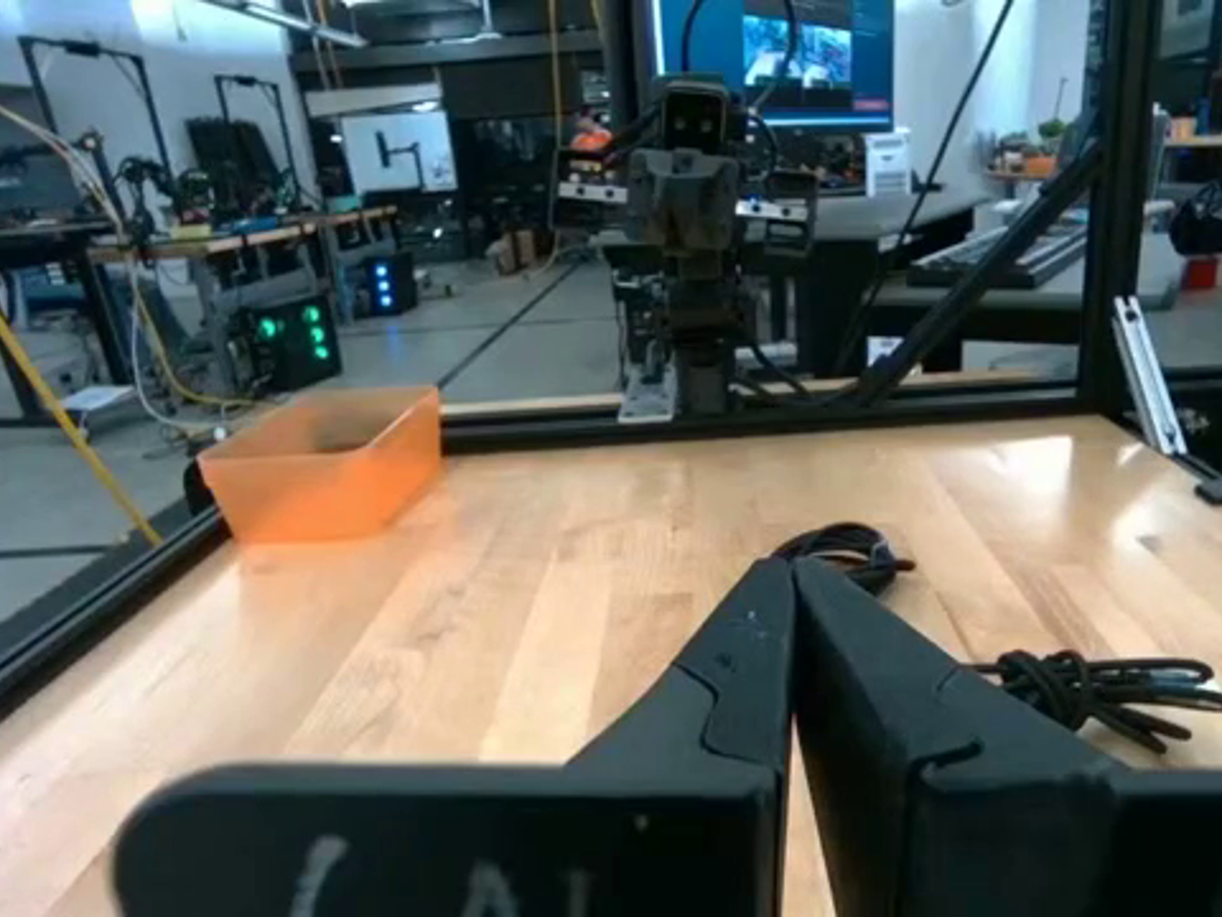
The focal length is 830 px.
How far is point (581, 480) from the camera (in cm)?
67.9
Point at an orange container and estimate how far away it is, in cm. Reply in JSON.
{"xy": [327, 469], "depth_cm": 57.2}
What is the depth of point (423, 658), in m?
0.440
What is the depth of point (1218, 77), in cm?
502.5
